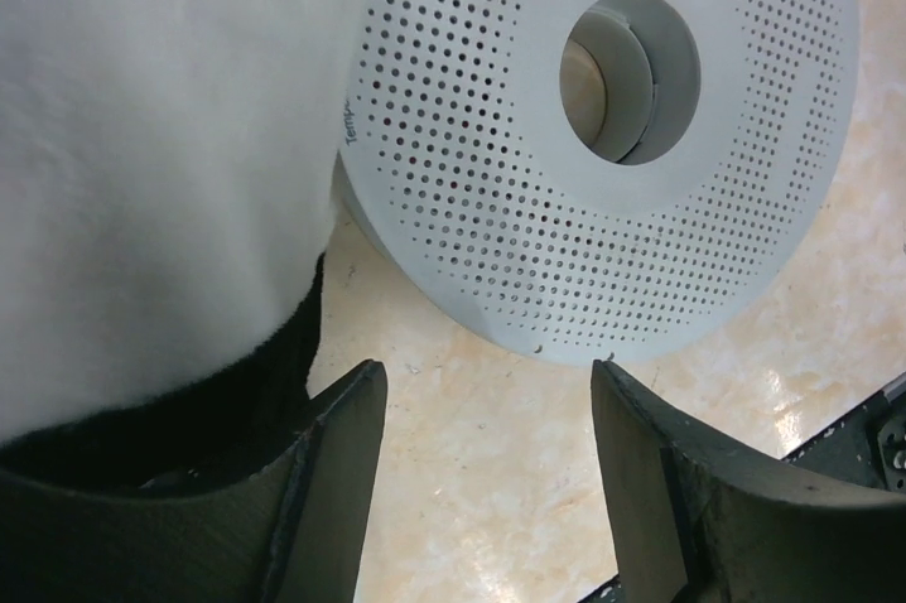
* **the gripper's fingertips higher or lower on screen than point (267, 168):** lower
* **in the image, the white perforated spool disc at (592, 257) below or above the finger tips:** above
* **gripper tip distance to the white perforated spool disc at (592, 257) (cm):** 7
